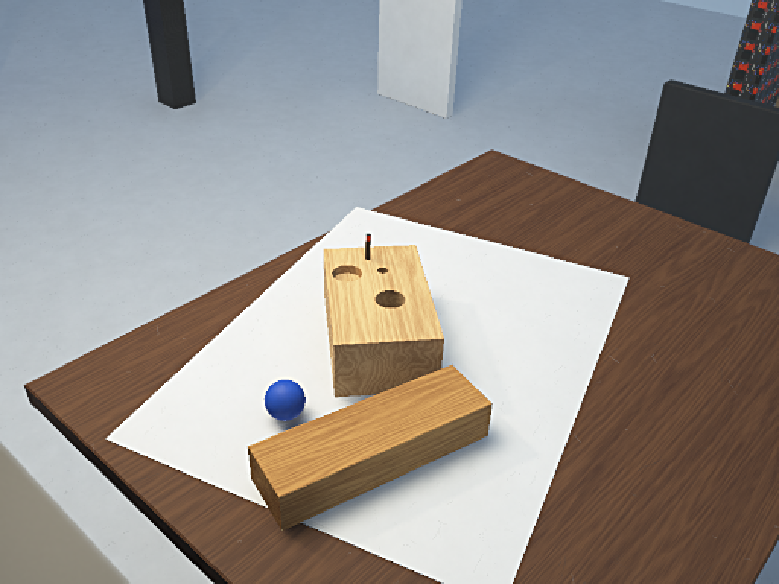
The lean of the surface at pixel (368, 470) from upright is 0 degrees.
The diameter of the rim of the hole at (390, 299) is 0.03m.
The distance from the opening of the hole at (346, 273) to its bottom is 0.01m.
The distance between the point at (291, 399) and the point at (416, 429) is 0.14m.
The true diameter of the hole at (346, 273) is 0.04m.
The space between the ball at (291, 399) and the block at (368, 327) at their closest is 0.04m.
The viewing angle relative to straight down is 55 degrees.
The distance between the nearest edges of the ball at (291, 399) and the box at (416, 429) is 0.04m.
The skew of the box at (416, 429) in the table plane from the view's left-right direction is 32 degrees.
